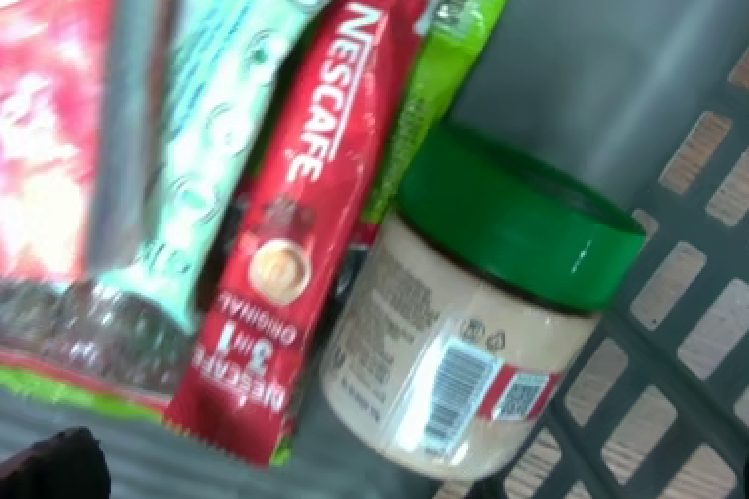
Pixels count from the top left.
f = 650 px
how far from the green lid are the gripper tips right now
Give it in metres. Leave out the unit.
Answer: 0.075
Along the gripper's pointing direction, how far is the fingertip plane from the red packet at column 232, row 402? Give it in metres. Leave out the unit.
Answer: 0.069
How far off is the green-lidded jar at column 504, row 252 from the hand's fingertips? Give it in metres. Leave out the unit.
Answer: 0.070
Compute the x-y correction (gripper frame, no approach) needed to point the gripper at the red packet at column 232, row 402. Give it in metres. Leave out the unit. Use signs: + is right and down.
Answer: [-0.054, 0.049]
